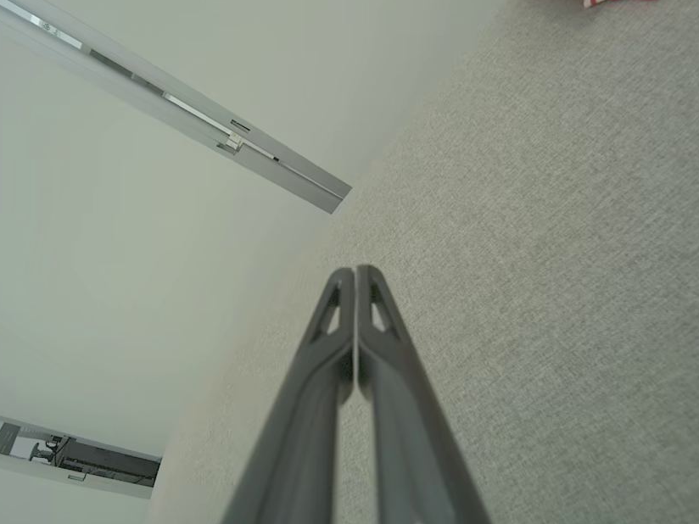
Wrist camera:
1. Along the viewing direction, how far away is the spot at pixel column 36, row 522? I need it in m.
0.899 meters
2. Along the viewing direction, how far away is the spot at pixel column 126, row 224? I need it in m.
0.838 meters
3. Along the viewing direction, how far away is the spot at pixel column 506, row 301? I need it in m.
0.208 meters
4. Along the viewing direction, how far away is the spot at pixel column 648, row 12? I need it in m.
0.210 meters
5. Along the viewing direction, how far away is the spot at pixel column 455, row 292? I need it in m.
0.239 meters
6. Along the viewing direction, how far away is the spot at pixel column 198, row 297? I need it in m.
0.966 meters
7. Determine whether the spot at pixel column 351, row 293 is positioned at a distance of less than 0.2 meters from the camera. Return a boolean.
true
